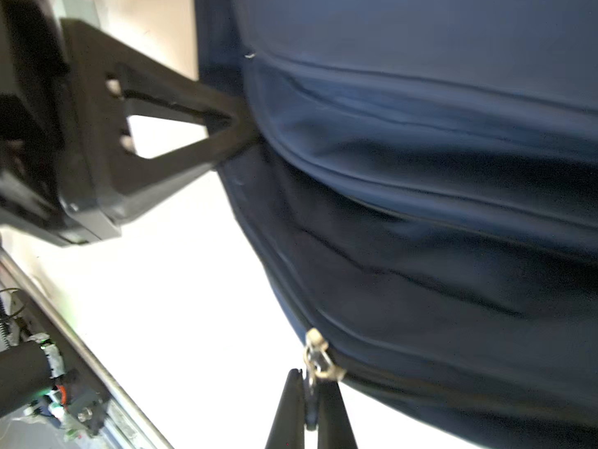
Quick one: depth of pixel x=256, y=301?
Answer:
207 mm
Estimate the camera's range to pixel x=82, y=194.
Answer:
109 mm
camera to pixel x=51, y=234 distance pls
Answer:
115 mm
Figure out whether pixel x=165, y=397 or pixel x=75, y=293 is nearer the camera.
Answer:
Pixel x=165, y=397
